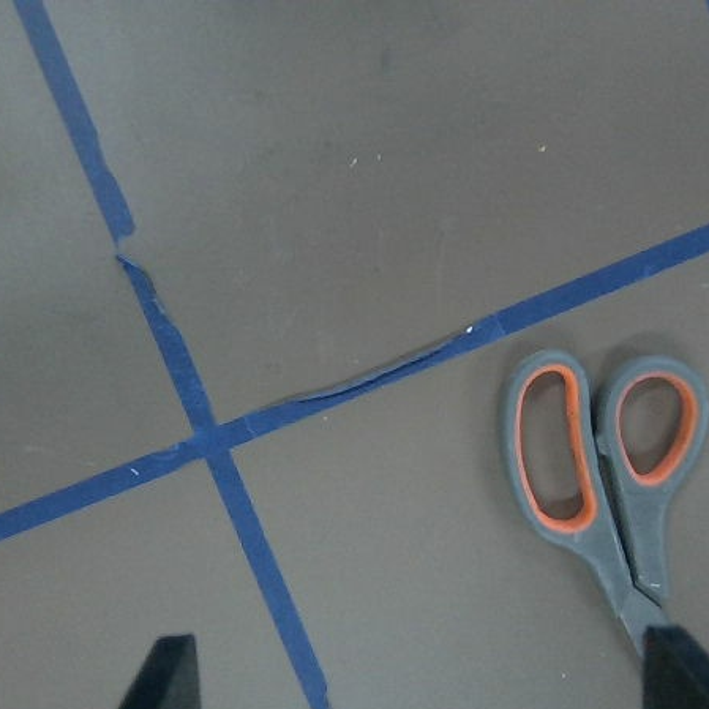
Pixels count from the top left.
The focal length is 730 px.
sideways offset of the scissors seen at (616, 529) from fingertips (inches; count right as positive): 3.3
forward gap from the fingertips along the tool axis to the scissors seen at (616, 529) (inches): 4.6
